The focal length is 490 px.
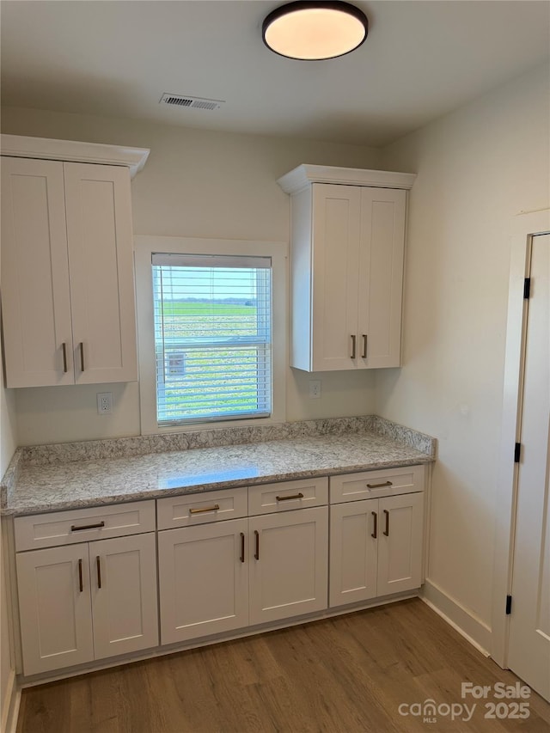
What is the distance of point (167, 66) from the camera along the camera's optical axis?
202cm

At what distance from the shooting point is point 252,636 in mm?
2570

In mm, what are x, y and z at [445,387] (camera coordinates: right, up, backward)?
(936, -113, -2672)

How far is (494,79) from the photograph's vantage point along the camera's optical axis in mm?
2180

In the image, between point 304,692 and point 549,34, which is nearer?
point 549,34

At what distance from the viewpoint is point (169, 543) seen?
2344 millimetres

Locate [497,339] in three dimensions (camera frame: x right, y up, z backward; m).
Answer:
(1.06, 0.13, -2.32)

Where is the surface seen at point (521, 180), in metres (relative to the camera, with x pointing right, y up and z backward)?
(1.09, 0.83, -2.16)

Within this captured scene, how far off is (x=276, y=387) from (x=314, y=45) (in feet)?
6.09

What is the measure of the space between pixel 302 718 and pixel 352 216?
8.14 ft

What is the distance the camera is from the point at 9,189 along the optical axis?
7.11ft

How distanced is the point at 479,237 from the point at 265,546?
1899 millimetres

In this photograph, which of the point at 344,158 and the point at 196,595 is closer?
the point at 196,595

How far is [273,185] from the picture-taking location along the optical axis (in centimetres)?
297

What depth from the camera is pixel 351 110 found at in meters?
2.53

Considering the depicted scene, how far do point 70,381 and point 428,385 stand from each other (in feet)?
6.34

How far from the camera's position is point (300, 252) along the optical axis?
9.57 feet

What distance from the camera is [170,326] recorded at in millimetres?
2836

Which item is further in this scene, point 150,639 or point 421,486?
point 421,486

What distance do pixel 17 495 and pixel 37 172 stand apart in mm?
1457

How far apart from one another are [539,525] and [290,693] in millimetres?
1335

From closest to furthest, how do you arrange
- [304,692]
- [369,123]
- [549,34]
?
[549,34] < [304,692] < [369,123]

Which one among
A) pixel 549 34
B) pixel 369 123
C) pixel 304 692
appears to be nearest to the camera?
pixel 549 34
